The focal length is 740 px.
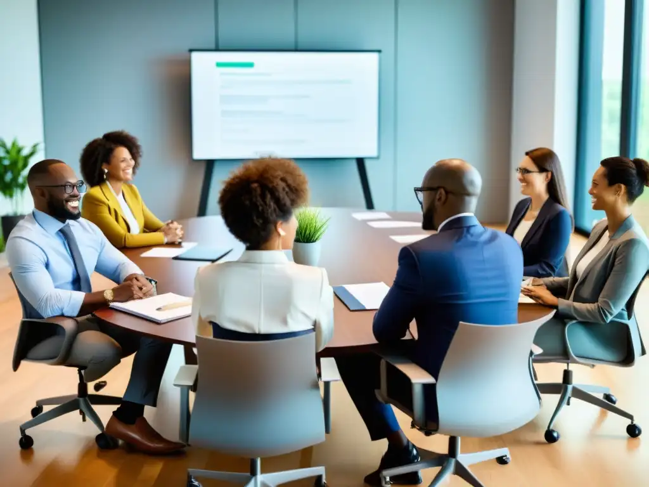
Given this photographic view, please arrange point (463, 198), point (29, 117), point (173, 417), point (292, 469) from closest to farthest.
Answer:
point (463, 198), point (292, 469), point (173, 417), point (29, 117)

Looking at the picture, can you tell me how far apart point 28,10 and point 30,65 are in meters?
0.55

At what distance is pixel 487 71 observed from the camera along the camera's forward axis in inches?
322

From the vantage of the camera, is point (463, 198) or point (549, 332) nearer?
point (463, 198)

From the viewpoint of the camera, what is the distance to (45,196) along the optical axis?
9.23 ft

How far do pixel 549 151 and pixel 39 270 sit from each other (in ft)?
7.47

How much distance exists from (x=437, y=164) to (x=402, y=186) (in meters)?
6.06

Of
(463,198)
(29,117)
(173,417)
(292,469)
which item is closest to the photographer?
(463,198)

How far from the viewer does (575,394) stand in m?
3.23

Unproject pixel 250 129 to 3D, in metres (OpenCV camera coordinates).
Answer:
(-0.79, -1.21, 7.86)

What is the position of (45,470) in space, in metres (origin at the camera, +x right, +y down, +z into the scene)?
(-1.05, 0.85, 2.77)

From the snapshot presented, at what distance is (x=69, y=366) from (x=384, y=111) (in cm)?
588

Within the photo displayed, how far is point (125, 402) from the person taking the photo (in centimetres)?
289

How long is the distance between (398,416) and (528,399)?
1.02 m

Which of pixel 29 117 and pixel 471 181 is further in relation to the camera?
pixel 29 117

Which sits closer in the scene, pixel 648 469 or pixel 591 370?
pixel 648 469

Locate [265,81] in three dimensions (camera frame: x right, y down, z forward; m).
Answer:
(-0.62, -1.69, 7.75)

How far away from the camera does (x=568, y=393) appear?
3.20 metres

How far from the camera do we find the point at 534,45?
25.2ft

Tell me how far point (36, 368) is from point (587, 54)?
5.97 m

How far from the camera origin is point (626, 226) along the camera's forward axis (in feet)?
9.35

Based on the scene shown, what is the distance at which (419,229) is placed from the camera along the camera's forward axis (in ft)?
14.2

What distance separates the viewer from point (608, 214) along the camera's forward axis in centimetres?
293
